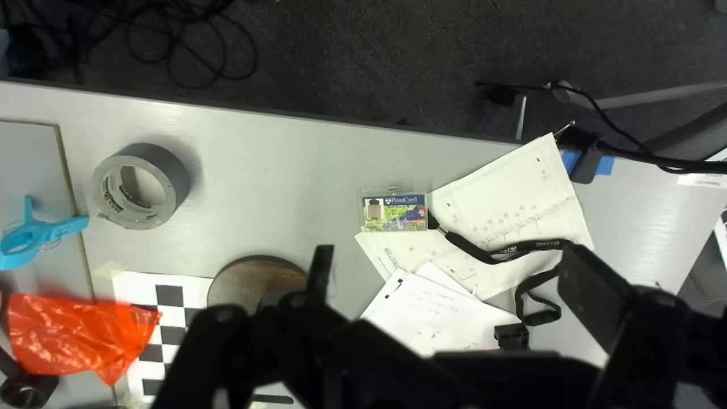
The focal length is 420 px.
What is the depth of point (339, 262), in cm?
62.3
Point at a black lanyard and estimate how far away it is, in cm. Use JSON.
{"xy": [515, 250], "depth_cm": 60.6}
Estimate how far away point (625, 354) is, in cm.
8.7
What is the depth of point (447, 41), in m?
1.179
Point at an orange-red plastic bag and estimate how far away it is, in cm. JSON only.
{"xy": [74, 337], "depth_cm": 63.7}
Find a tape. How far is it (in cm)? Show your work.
Location: (137, 215)
Edge pixels: (122, 226), (157, 146)
Span in pixels = √((157 − 122)² + (226 − 146)²) = 87 px
Physical span ≈ 11.2 cm
Depth = focal length × physical span / span in pixels = 420 × 11.2 / 87 = 54.1 cm
